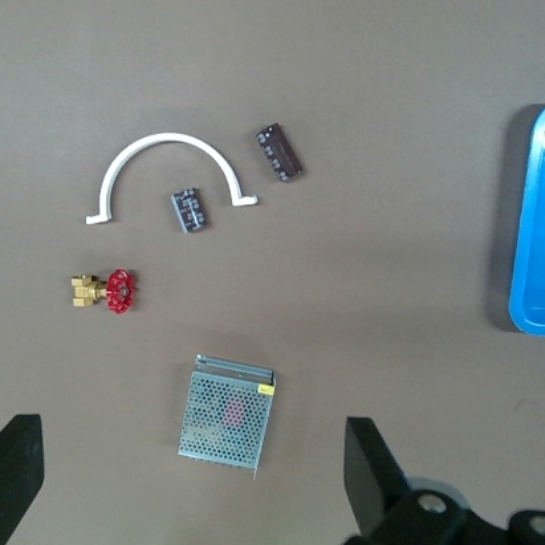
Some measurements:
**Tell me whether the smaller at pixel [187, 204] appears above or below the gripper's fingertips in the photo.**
above

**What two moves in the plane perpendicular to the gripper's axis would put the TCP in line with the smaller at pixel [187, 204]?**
left: 3.4 cm; up: 7.7 cm

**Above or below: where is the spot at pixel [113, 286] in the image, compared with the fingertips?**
above

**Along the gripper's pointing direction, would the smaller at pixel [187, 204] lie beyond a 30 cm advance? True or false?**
true

